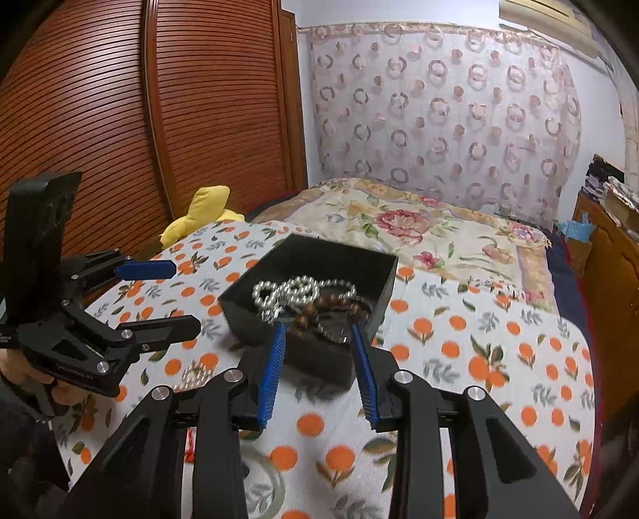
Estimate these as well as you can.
Question: At what distance from the camera does the spot at pixel 473,393 appear? (in cm)
Answer: ~6.3 centimetres

Question: Tell me if the spot at pixel 417,381 is farther away than the spot at pixel 348,163. Write 1 for yes and 0 for no.
Answer: 0

Question: How far apart are the spot at pixel 417,381 and the spot at pixel 377,131 in real space, point to point? (in cm)
Answer: ~210.8 centimetres

Question: Please report the distance between the lens and the spot at pixel 253,381. (in cm)
Answer: ~8.0 centimetres

Question: Please compute the straight-line distance between the spot at pixel 473,393 and the spot at pixel 253,381. (in cm)
Answer: ~7.8 centimetres

Question: Which is nearer in depth, the spot at pixel 209,189 or the spot at pixel 377,131?
Answer: the spot at pixel 209,189

